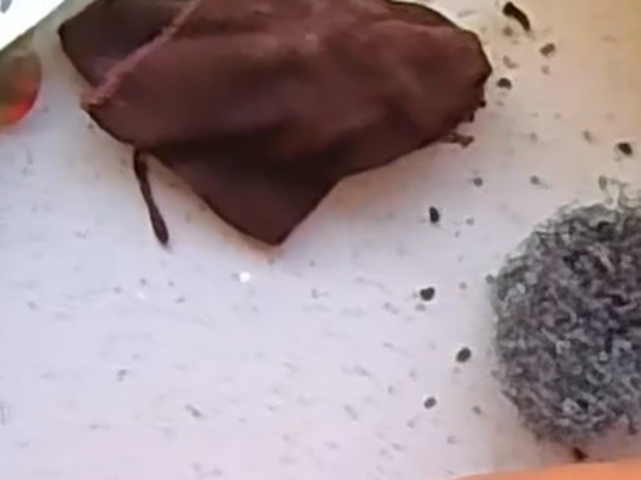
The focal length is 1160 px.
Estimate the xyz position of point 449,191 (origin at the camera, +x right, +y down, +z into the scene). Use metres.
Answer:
(0.051, -0.019, 0.466)

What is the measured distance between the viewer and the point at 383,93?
418mm

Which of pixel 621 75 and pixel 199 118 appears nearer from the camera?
pixel 199 118

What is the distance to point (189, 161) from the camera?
430 millimetres

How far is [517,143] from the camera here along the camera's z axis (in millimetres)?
471

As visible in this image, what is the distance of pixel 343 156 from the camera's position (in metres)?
0.440

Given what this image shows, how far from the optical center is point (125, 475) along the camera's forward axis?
44.0 cm

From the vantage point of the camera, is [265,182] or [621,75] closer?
[265,182]

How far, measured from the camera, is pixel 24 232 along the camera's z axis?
1.443ft

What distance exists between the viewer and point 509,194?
0.469 m

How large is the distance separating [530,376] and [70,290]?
176mm

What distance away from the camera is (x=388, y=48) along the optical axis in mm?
416

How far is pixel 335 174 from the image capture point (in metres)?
0.447

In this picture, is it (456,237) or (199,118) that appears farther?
(456,237)

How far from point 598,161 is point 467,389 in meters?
0.106

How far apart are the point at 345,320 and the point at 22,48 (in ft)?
0.529

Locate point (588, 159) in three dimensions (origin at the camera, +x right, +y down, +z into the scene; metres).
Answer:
(0.108, -0.032, 0.475)

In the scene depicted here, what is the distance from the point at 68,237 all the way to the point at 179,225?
43mm

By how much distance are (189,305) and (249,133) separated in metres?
0.075

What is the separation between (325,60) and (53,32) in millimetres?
108

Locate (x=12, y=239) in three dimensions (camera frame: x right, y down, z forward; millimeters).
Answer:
(-118, 0, 440)
